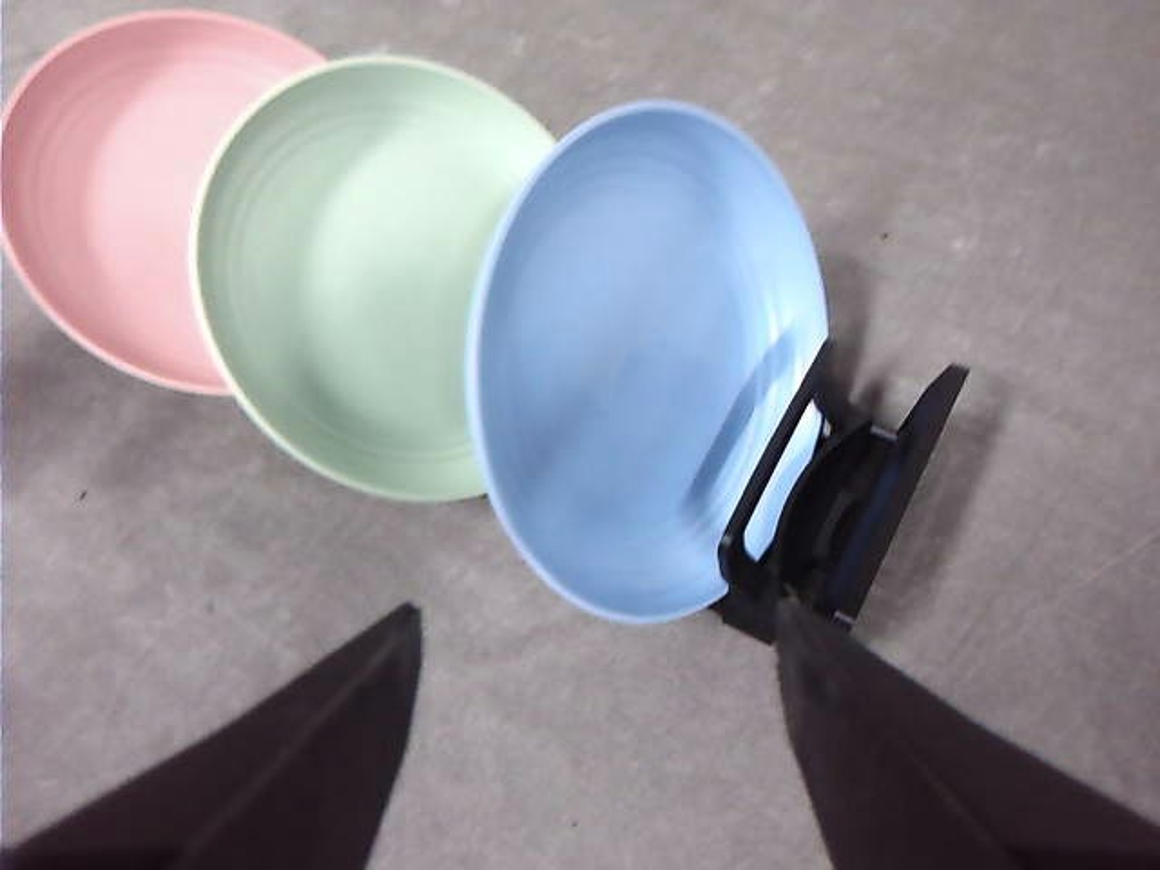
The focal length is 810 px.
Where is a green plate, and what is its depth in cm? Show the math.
Location: (356, 194)
Edge pixels: (315, 468), (397, 58)
Size in the image = √((397 − 315)² + (468 − 58)²) = 418 px
Physical size ≈ 18.6 cm
Distance = focal length × physical size / size in the image = 810 × 18.6 / 418 = 36.0 cm
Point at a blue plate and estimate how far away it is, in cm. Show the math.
Location: (646, 334)
Edge pixels: (544, 577), (724, 122)
Size in the image = √((724 − 544)² + (577 − 122)²) = 489 px
Physical size ≈ 18.9 cm
Distance = focal length × physical size / size in the image = 810 × 18.9 / 489 = 31.3 cm
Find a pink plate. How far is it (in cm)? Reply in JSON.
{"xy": [118, 118], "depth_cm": 41.8}
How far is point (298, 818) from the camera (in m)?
0.083
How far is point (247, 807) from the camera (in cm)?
7.4
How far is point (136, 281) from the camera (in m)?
0.419
